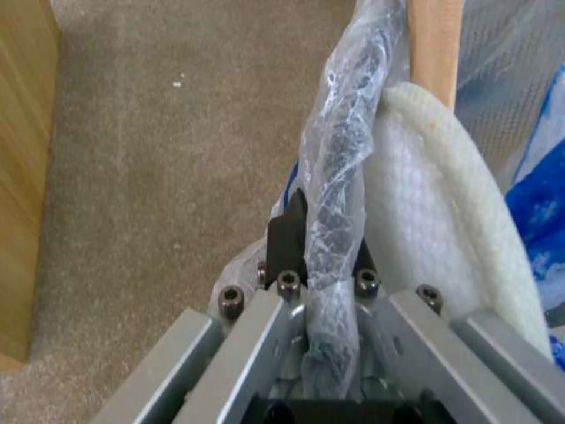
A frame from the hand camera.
1. what's the gap in depth from pixel [163, 317] to pixel [46, 26]
1: 9.1 cm
2: 14.4 cm
1
2. What depth would a depth sensor at the camera report for pixel [207, 46]?
1: 50.9 cm
2: 82.2 cm
1
3. Which one's nearer, pixel [98, 245] or pixel [166, 183]?
1: pixel [98, 245]
2: pixel [166, 183]
1
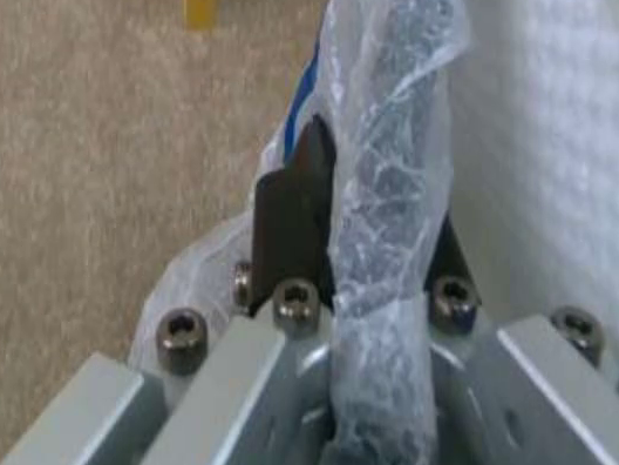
4. what's the gap in depth from pixel [60, 208] to pixel [84, 12]
1: 6.9 cm
2: 12.7 cm
1
5. What depth would a depth sensor at the camera report for pixel [163, 56]?
1: 47.0 cm
2: 24.4 cm
1
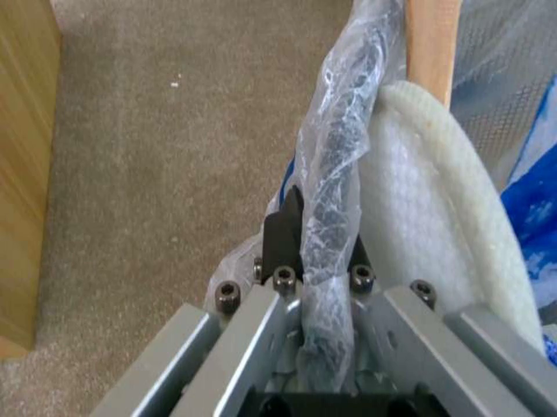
6. what's the gap in depth from pixel [244, 378] to pixel [47, 117]
1: 60.7 cm
2: 30.3 cm
2
7. What depth would a depth sensor at the camera report for pixel [203, 104]?
1: 46.2 cm
2: 84.1 cm
1
